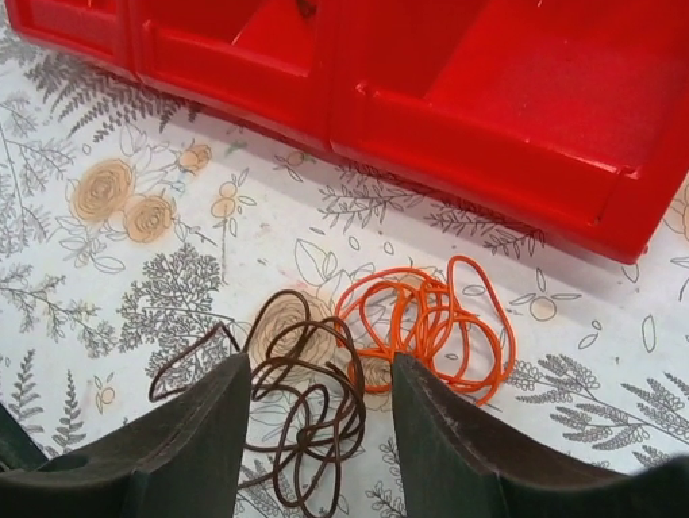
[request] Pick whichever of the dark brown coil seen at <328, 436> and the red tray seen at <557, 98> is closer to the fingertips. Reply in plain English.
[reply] It's the dark brown coil that's closer.
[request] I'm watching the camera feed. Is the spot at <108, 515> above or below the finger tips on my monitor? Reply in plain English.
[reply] The spot at <108, 515> appears below the finger tips in the photo.
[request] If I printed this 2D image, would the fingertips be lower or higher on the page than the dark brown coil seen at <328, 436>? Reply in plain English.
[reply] The fingertips are higher in the 2D image.
